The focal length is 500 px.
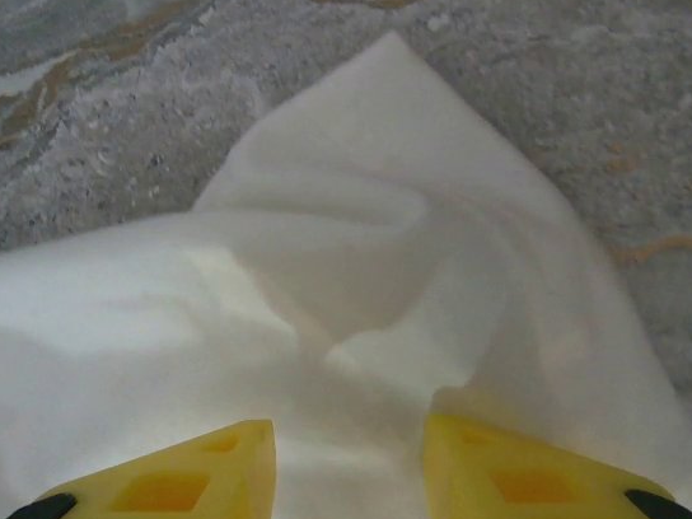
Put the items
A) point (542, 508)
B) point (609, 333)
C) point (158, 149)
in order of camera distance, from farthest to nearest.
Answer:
point (158, 149) → point (609, 333) → point (542, 508)

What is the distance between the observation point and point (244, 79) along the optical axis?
0.103 m

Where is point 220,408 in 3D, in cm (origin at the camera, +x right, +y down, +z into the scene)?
(-2.7, 3.2, 10.7)

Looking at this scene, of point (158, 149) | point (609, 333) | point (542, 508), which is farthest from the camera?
point (158, 149)

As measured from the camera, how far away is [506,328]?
9.2 centimetres

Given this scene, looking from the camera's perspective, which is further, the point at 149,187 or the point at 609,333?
the point at 149,187

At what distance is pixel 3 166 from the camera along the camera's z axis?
12.2 cm

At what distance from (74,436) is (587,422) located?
113 mm

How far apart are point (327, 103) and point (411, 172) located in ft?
0.072

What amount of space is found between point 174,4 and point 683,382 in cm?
12.4

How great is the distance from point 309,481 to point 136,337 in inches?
1.94

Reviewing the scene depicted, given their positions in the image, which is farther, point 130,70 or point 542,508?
point 130,70

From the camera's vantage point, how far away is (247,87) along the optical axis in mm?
103

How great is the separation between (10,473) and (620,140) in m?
0.158

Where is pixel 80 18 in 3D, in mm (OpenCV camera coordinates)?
(-61, -56, 113)

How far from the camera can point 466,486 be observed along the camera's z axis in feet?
0.218

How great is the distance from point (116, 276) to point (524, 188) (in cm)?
8.7

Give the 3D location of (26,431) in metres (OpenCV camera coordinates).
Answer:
(-0.080, 0.043, 0.123)

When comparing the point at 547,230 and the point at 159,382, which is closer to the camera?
the point at 547,230

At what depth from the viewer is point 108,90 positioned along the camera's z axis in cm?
11.2

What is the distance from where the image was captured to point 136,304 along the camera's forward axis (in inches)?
4.31

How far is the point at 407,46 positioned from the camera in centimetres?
9.4

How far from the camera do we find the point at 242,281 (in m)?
0.101
